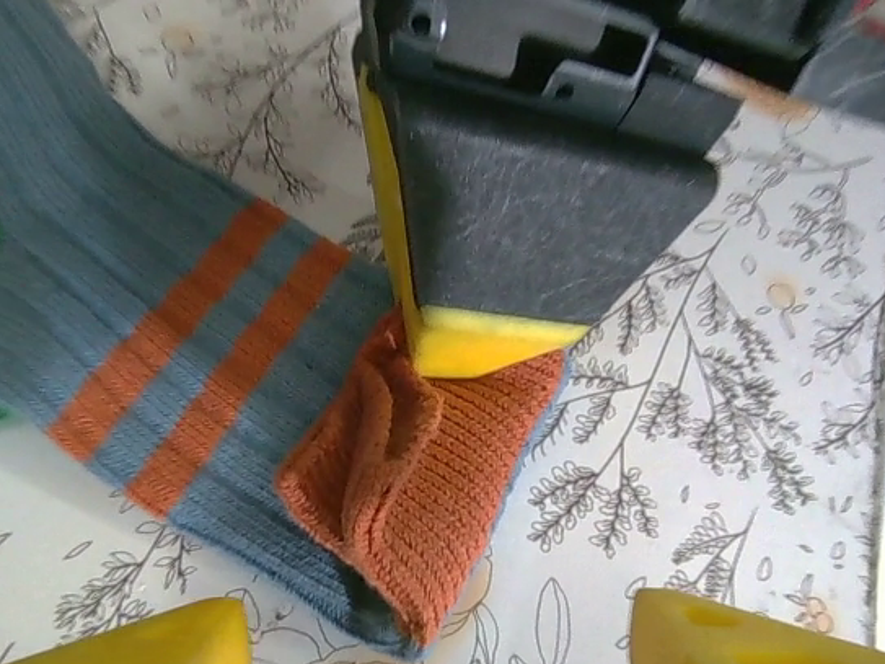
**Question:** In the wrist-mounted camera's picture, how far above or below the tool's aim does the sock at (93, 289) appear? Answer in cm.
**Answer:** up 3.0

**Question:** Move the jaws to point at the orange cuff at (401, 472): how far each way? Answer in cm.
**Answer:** left 0.6, then up 0.9

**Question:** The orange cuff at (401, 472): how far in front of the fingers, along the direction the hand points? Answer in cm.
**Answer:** 2.7

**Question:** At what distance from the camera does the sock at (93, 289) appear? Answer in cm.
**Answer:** 14.4

